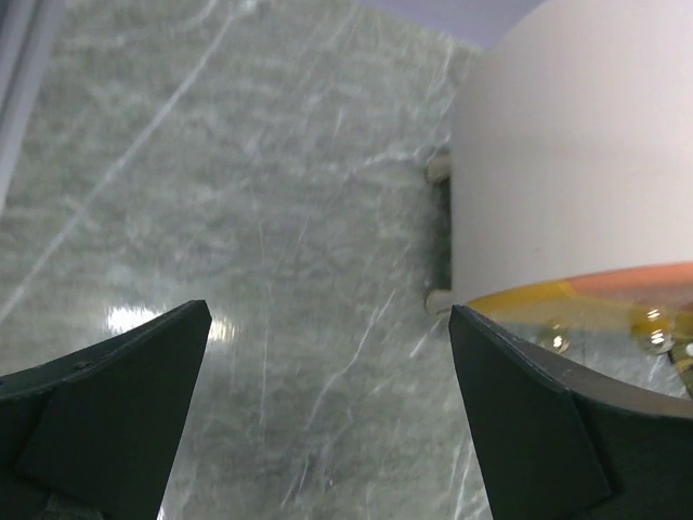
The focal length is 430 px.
**Find the depth of the surface at 344,360. In centimeters, please. Reply in plain English.**
It's roughly 33.8 centimeters from the lens.

**Of the surface at 368,363 and the surface at 133,426, which lies nearer to the camera? Reply in plain English.**
It's the surface at 133,426.

**What's the front-to-back distance from the surface at 123,392 to the surface at 539,87, relative to the camera in centimeters? Reply in plain English.**
13.3 centimeters more distance.

**how far away is the surface at 144,111 from the camera in this shot
In centimeters, please. Reply in plain English.**
Depth: 32.7 centimeters.

**How far back from the lens is the surface at 256,428 in centimeters? Reply in plain English.**
Somewhere near 30.5 centimeters.

**What's the spatial distance between the surface at 368,363 and the surface at 144,111 in centimeters? Reply in plain English.**
Straight line: 26.6 centimeters.

**Report the point-to-point distance between the surface at 256,428 and the surface at 539,87. In centimeters, please. Reply in plain English.**
It comes to 28.4 centimeters.

